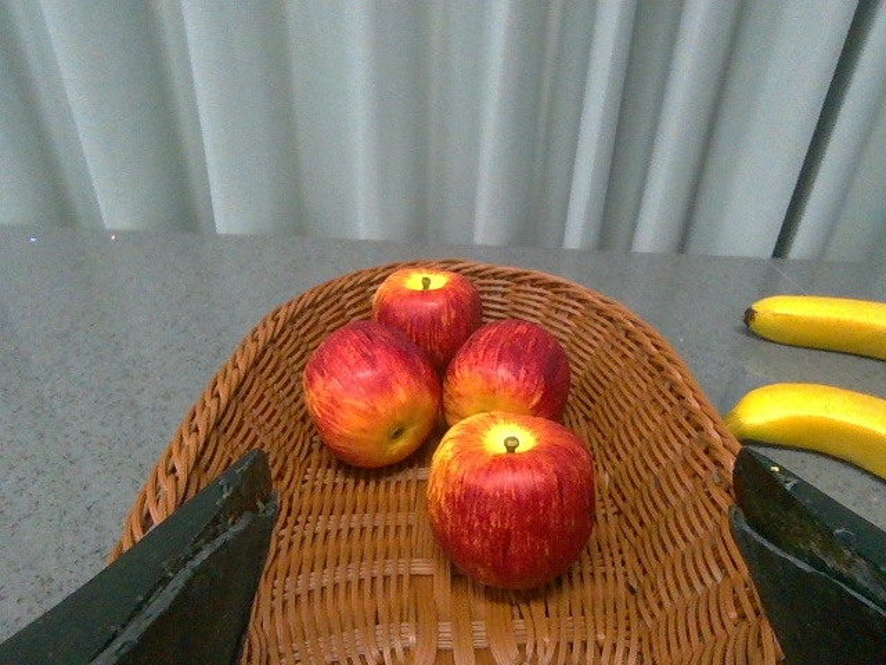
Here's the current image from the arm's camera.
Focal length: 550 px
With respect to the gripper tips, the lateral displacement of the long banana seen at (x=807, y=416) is 206 mm right.
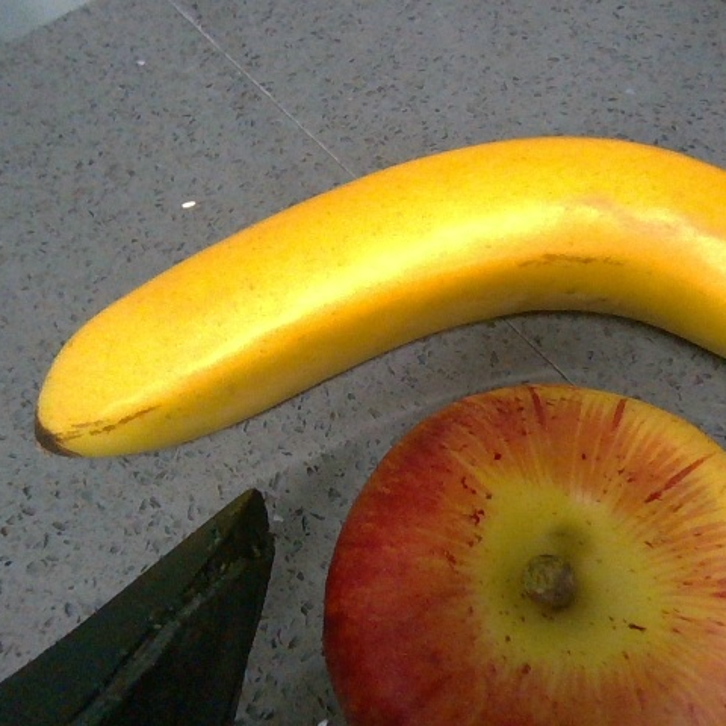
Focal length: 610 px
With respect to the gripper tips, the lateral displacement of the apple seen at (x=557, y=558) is 2 mm right.
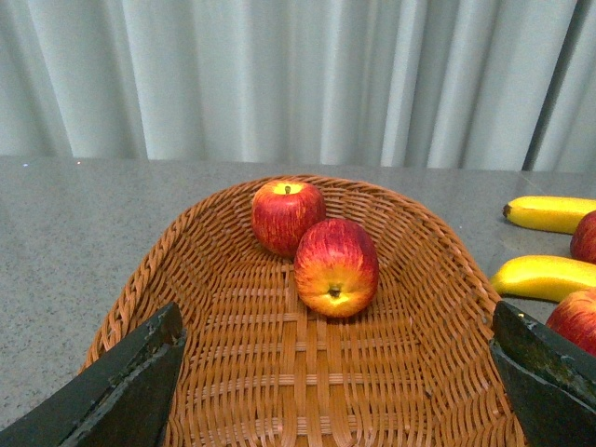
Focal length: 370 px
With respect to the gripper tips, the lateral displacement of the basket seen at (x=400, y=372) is 59 mm right.
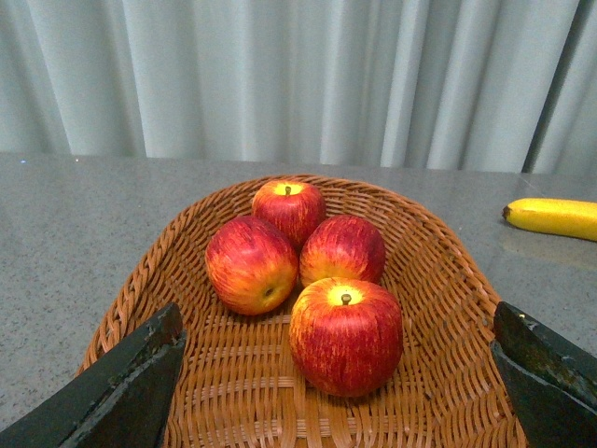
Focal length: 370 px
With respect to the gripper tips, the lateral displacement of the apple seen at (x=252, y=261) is 42 mm left.
